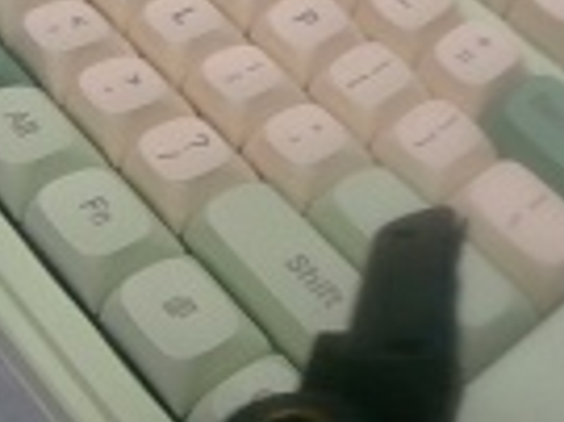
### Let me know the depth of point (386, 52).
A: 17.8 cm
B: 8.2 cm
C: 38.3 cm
A

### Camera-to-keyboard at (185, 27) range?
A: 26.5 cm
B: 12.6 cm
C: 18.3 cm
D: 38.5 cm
C

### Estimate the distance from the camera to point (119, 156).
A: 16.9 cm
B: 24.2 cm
A

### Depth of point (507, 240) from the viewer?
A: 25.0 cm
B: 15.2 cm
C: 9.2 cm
B

